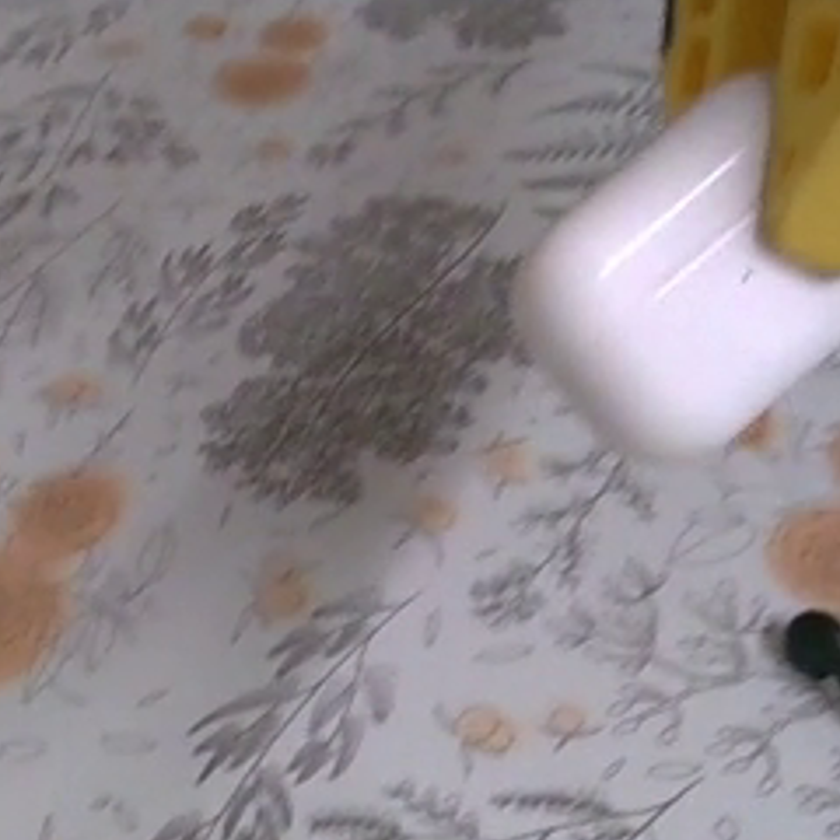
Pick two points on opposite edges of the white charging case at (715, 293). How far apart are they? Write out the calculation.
True size ≈ 4.1 cm
Edge pixels: (612, 176), (792, 381)
Size in pixels = √((792 − 612)² + (381 − 176)²) = 273 px
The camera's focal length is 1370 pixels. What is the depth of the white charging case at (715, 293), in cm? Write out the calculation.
Depth = focal length × true size / size in pixels = 1370 × 4.1 / 273 = 20.6 cm
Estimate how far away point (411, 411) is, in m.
0.39
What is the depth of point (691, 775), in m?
0.30
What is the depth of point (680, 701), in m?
0.31
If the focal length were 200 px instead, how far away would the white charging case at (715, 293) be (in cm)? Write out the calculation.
Depth = focal length × true size / size in pixels = 200 × 4.1 / 273 = 3.0 cm
